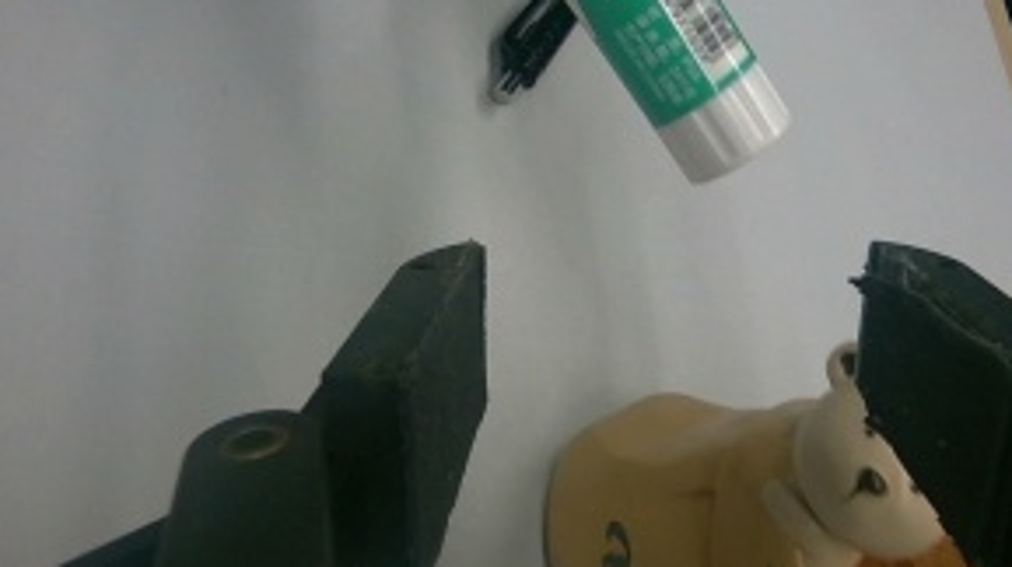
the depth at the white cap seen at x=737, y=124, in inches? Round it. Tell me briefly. 6 inches from the camera.
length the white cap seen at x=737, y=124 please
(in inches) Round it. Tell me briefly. 1 inch, roughly.
